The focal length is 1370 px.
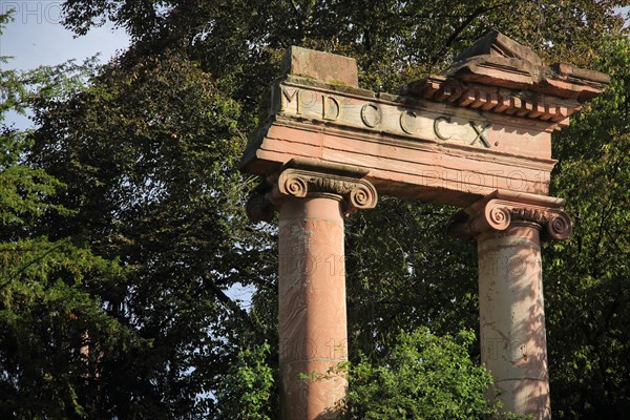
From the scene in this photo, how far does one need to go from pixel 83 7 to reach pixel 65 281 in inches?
413

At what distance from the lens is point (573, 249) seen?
83.1 feet

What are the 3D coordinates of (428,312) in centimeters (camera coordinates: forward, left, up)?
(2700, -225, -202)

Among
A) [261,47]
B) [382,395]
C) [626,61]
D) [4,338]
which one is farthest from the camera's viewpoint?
[261,47]

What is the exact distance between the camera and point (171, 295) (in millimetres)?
28625

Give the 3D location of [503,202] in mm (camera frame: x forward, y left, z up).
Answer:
(19656, -2708, 113)

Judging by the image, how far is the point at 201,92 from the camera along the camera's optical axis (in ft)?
94.1

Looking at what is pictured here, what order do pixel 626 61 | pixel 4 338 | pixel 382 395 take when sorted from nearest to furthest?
pixel 382 395, pixel 4 338, pixel 626 61

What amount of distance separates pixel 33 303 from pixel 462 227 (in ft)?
23.1

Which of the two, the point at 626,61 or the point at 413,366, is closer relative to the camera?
the point at 413,366

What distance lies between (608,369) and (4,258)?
11.3 m

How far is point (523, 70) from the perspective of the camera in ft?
65.0

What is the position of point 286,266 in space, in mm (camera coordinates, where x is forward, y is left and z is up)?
(18109, 382, -744)

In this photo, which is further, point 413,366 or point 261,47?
point 261,47

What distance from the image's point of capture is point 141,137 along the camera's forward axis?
28.8 metres

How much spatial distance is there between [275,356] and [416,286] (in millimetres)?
3218

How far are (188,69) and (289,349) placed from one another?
1248 cm

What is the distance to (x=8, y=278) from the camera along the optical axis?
70.9 feet

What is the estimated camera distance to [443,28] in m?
32.1

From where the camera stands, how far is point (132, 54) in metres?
32.0

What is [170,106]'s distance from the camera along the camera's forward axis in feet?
94.7

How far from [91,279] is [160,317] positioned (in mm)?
2322

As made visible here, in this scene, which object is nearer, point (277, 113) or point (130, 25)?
point (277, 113)
